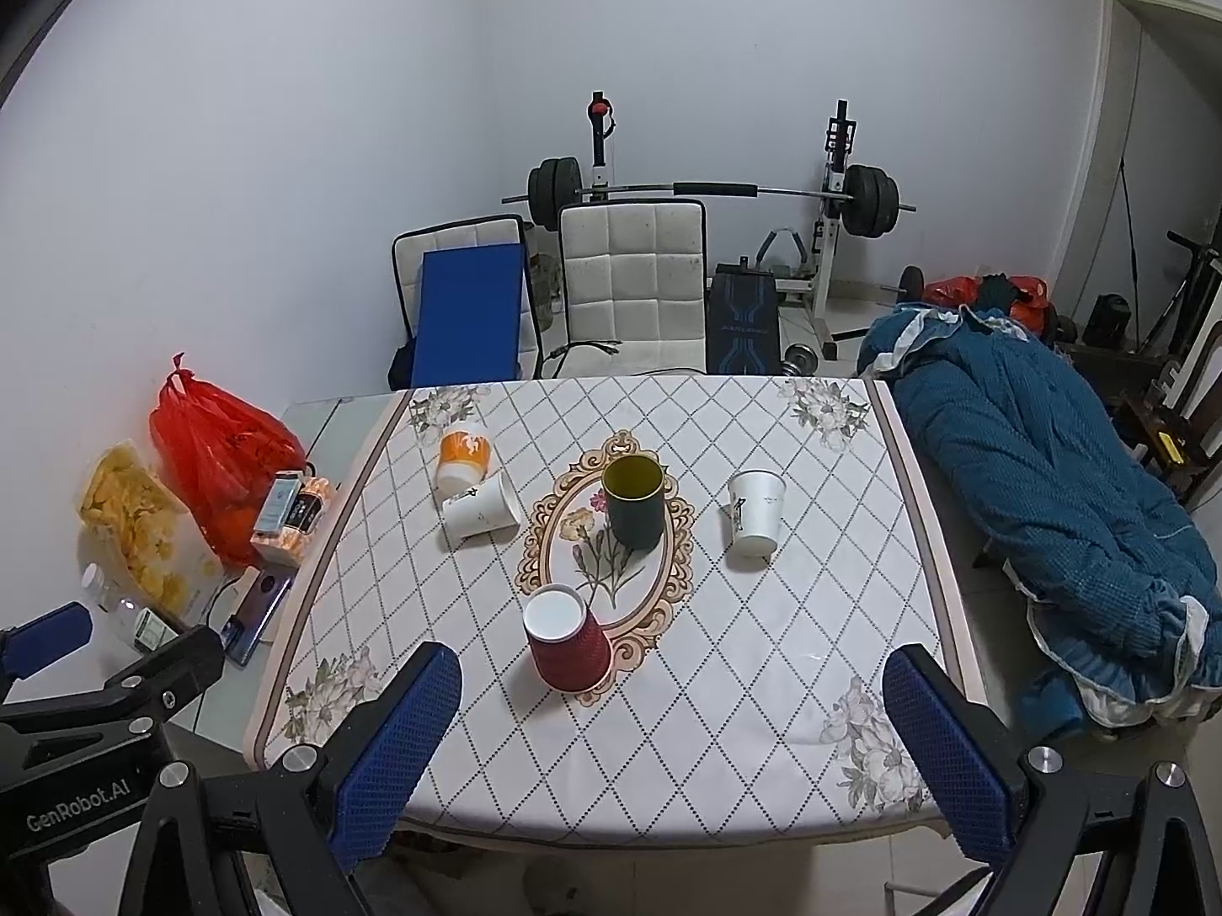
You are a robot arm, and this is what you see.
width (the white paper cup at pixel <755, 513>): 64 mm
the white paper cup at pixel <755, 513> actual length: 108 mm
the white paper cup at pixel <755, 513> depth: 587 mm
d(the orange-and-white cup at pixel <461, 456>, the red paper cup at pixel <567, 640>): 330 mm
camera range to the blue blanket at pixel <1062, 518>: 986 mm
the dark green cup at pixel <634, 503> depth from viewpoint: 544 mm
